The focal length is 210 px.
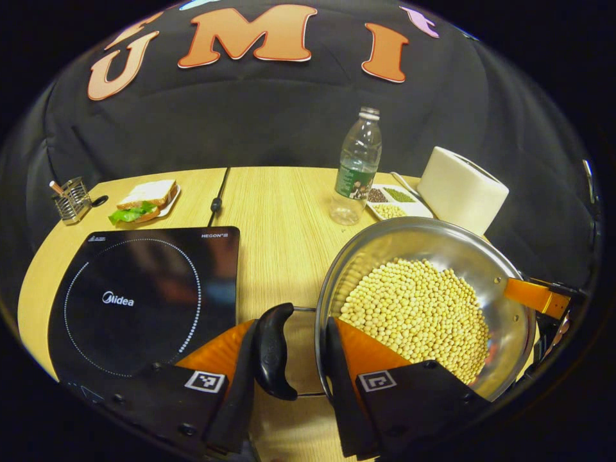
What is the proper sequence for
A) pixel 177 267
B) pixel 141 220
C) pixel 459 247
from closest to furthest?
1. pixel 177 267
2. pixel 459 247
3. pixel 141 220

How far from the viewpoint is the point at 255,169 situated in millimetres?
531

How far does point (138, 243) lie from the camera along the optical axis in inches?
8.01

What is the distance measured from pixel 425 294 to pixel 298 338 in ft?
0.532

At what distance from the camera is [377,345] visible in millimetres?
97

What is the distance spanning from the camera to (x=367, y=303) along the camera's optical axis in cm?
19.6

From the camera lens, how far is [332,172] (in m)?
0.563

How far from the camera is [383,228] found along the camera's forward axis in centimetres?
20.9

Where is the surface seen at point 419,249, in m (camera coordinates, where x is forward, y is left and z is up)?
(0.240, -0.148, -0.027)

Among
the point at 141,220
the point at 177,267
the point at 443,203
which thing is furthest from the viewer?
the point at 443,203

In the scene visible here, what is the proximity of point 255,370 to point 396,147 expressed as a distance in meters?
0.641

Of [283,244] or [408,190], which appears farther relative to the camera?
[408,190]

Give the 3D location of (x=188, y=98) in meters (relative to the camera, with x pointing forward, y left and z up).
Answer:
(0.371, 0.311, 0.414)

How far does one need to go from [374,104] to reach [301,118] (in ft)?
0.671

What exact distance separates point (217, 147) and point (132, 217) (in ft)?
1.129

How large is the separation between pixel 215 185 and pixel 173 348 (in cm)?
41.1

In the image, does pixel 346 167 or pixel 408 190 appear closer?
pixel 346 167

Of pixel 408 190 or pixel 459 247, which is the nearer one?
pixel 459 247

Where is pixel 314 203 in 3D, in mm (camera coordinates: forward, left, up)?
(417, -13, 63)

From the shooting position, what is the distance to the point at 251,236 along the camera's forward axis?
12.52 inches

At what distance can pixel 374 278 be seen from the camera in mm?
221

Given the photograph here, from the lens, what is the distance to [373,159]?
28.6cm

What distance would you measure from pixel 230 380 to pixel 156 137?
0.678 metres
